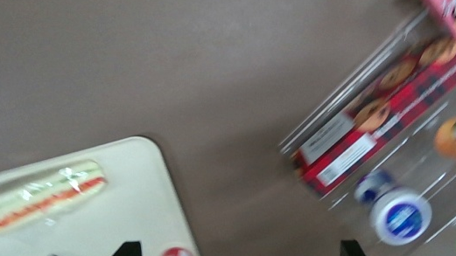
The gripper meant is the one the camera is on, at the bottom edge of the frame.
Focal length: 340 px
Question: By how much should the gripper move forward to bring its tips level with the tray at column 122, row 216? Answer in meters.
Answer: ~0.350 meters.

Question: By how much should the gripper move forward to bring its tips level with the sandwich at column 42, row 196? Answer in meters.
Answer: ~0.279 meters.

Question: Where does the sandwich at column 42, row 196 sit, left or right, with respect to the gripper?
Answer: Left.

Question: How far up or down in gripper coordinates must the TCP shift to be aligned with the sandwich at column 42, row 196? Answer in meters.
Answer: Down by 0.074 meters.

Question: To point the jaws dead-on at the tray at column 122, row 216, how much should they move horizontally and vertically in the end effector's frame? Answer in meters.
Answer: Left by 0.214 meters, down by 0.129 meters.

